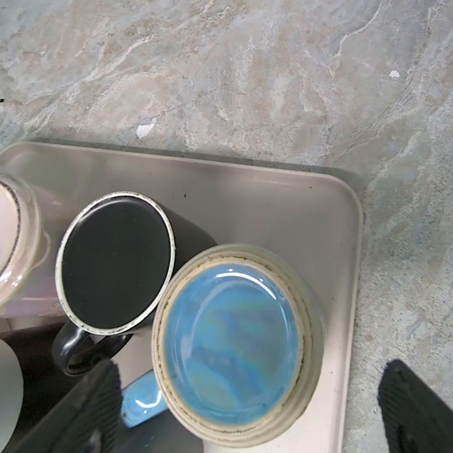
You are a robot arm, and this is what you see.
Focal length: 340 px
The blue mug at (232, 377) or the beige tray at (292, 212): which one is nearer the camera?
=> blue mug
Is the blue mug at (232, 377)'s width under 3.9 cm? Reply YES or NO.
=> NO
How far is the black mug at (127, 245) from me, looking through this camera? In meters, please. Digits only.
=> 0.208
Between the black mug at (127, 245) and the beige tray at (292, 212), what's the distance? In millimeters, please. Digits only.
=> 140
